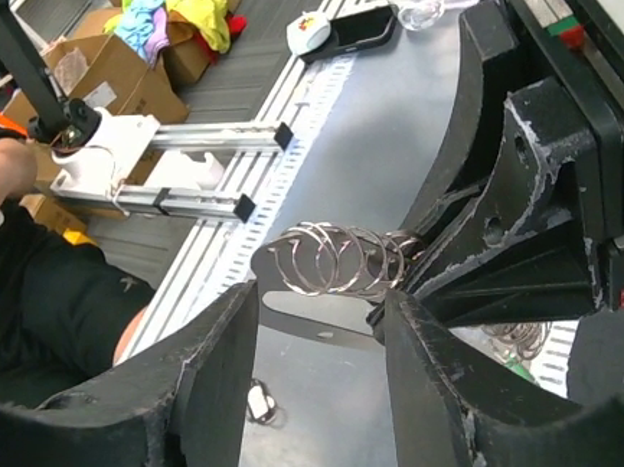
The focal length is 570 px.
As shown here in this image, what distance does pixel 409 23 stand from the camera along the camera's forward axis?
749 mm

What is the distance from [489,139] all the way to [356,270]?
0.057m

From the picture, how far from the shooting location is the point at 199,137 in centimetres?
82.1

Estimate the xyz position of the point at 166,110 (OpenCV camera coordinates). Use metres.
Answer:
(-0.608, -0.516, 2.376)

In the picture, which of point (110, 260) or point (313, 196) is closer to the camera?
point (313, 196)

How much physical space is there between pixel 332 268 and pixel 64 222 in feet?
7.160

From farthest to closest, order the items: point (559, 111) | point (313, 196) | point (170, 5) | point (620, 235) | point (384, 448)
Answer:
point (170, 5) > point (313, 196) > point (384, 448) > point (620, 235) > point (559, 111)

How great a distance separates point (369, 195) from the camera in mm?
627

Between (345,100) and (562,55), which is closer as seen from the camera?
(562,55)

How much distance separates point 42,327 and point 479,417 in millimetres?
885

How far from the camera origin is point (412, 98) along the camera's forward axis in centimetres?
67.8

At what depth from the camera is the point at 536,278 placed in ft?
0.593

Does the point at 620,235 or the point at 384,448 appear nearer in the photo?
the point at 620,235

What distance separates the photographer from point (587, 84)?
0.120 meters

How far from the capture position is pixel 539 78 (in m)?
0.136

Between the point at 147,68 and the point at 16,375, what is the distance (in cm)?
171.1

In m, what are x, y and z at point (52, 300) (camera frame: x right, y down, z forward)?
(-0.378, 0.098, 0.832)

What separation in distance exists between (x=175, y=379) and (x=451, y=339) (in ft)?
0.164

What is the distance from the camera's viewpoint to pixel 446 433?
7.2cm

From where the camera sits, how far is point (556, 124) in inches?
4.69

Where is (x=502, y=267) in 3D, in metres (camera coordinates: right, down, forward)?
(0.063, 0.011, 0.184)

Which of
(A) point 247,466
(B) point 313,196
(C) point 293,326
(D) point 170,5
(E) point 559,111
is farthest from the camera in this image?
(D) point 170,5

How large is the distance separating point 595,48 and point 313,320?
133 millimetres
